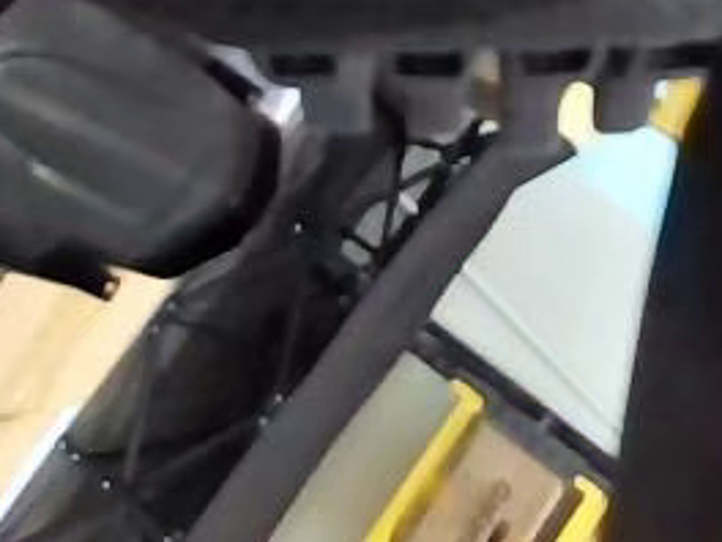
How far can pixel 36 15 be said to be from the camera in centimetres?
35.1

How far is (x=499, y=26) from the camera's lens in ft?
0.191

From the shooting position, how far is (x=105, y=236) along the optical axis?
1.576 feet

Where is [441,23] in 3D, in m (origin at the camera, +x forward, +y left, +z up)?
(0.059, -0.006, 0.018)

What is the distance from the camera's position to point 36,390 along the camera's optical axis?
0.588m

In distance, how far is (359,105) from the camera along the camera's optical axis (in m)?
0.093

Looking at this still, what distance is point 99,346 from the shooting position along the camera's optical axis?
0.619 m

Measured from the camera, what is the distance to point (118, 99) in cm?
42.1

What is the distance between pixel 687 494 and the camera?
63 mm

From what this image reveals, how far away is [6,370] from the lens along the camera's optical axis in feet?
1.781
